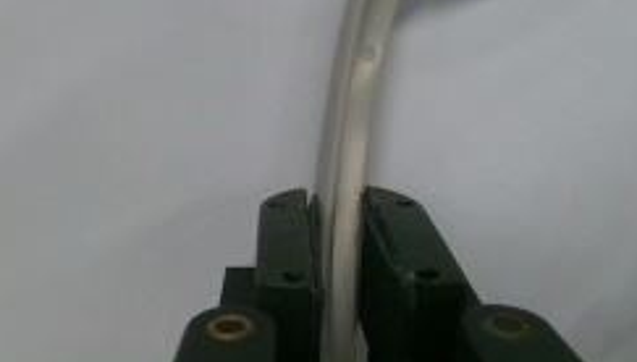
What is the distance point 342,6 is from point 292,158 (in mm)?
37

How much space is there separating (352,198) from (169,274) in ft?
0.139

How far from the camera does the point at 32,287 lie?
11.0 centimetres

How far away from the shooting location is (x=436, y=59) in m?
0.125

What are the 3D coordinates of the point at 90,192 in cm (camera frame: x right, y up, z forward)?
(-4.8, -0.2, 11.6)

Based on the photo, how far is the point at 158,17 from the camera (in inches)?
4.98

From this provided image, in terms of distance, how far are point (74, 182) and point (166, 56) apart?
34 mm

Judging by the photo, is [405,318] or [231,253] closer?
[405,318]

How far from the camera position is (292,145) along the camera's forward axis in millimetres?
119

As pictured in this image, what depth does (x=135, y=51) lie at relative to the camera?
12.4cm

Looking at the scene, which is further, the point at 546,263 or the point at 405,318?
the point at 546,263

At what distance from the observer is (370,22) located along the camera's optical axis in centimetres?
11.4

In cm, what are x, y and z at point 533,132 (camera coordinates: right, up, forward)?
(4.4, 1.0, 12.1)

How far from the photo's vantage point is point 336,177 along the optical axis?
9.5cm

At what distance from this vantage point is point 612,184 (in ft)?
0.387

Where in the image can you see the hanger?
(349, 114)

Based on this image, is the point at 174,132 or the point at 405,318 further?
the point at 174,132

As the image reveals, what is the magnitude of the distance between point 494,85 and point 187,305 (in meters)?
0.078
